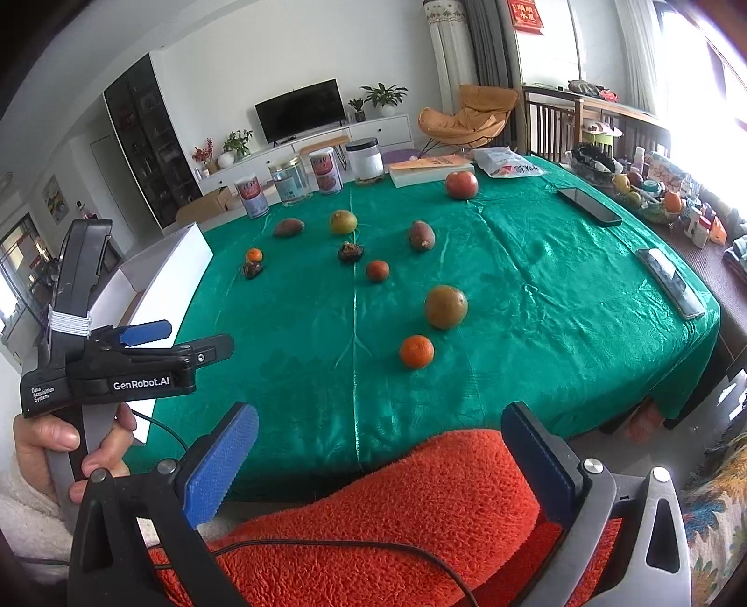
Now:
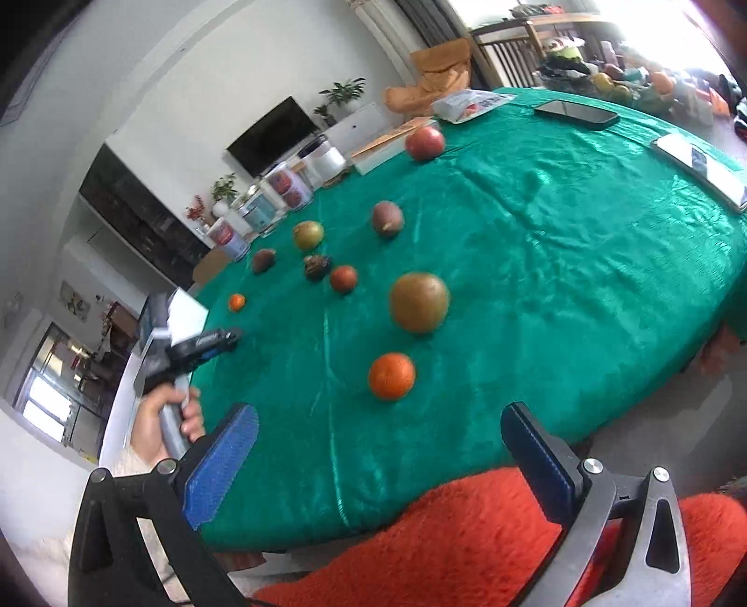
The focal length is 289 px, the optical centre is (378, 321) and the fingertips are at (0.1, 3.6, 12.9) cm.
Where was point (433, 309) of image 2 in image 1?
[457, 315]
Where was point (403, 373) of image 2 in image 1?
[428, 351]
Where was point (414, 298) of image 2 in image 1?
[447, 303]
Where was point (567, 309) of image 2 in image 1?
[540, 342]
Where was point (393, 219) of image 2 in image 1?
[429, 239]
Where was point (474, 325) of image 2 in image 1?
[477, 334]
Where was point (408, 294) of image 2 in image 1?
[443, 299]
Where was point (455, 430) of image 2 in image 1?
[456, 398]
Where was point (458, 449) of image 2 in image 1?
[456, 411]
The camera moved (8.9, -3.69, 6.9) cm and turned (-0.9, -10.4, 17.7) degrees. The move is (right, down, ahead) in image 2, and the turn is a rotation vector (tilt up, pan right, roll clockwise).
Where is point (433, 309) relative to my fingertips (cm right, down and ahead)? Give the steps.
In image 1: (457, 315)
Lens distortion: small
Without the rotation = (457, 315) rotated by (0.9, 10.4, -17.7) degrees = (509, 276)
Parallax in x = 509 - 433 = 76 px
Pixels from centre = 509 - 378 = 131 px
Depth = (focal length * move right - pixels from centre * move ahead) / parallax = (289 * 8.9 - 131 * 6.9) / 76 = (2572.1 - 903.9) / 76 = 1668.2 / 76 = 21.9 cm
Right of the camera = (x - centre x) * depth / focal length = (433 - 378) * 21.9 / 289 = 4.2 cm
Down from the camera = (y - centre y) * depth / focal length = (309 - 321) * 21.9 / 289 = -0.9 cm
From the fingertips = (right, down, depth) - fingertips = (4.2, -0.9, 21.9) - (0.1, 3.6, 12.9) = (4.1, -4.5, 9.0) cm
Between the fingers? no
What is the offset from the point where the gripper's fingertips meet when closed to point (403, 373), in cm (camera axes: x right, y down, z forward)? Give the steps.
In image 1: (428, 351)
Lens distortion: small
Without the rotation = (428, 351) rotated by (0.9, 10.4, -17.7) degrees = (490, 322)
Parallax in x = 490 - 403 = 87 px
Pixels from centre = 490 - 378 = 112 px
Depth = (focal length * move right - pixels from centre * move ahead) / parallax = (289 * 8.9 - 112 * 6.9) / 87 = (2572.1 - 772.8) / 87 = 1799.3 / 87 = 20.7 cm
Right of the camera = (x - centre x) * depth / focal length = (403 - 378) * 20.7 / 289 = 1.8 cm
Down from the camera = (y - centre y) * depth / focal length = (373 - 321) * 20.7 / 289 = 3.7 cm
From the fingertips = (right, down, depth) - fingertips = (1.8, 3.7, 20.7) - (0.1, 3.6, 12.9) = (1.7, 0.1, 7.8) cm
Between the fingers? no
